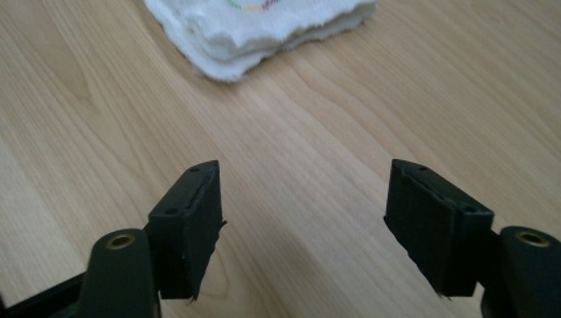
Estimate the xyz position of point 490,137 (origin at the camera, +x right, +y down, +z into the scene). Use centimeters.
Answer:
(14.0, -1.4, 19.1)

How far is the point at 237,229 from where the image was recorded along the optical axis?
0.14 metres

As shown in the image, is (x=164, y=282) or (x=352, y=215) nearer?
(x=164, y=282)

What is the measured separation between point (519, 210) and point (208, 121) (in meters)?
0.19

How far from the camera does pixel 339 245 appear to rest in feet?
0.47

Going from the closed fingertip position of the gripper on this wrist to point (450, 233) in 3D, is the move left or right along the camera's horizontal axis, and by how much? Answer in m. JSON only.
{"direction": "right", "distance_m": 0.032}

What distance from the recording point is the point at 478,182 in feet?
0.57

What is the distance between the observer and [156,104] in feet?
0.51

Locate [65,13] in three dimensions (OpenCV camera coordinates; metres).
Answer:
(-0.126, -0.085, 0.168)

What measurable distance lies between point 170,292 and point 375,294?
10.3 cm

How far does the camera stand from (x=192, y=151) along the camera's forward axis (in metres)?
0.15

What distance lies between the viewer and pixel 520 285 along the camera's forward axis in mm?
52

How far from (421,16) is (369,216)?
7.03 inches

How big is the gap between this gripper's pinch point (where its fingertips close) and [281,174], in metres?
0.04

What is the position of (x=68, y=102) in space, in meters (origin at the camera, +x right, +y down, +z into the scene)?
(-0.108, -0.029, 0.146)

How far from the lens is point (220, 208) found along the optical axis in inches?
3.78

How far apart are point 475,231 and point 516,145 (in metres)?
0.17

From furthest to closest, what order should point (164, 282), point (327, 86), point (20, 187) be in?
1. point (327, 86)
2. point (20, 187)
3. point (164, 282)

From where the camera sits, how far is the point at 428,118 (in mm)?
187

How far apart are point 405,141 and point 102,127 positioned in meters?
0.17

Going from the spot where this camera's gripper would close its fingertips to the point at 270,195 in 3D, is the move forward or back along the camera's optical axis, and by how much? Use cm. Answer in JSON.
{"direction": "forward", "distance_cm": 3.4}

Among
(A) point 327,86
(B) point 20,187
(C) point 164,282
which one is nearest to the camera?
(C) point 164,282

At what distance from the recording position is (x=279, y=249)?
0.446 ft

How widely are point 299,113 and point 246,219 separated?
0.07 meters

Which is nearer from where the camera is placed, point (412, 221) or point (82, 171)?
point (412, 221)

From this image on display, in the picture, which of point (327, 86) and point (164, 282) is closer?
point (164, 282)

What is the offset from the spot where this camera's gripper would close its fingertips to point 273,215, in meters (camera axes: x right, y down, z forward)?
(-0.012, 0.021, 0.030)
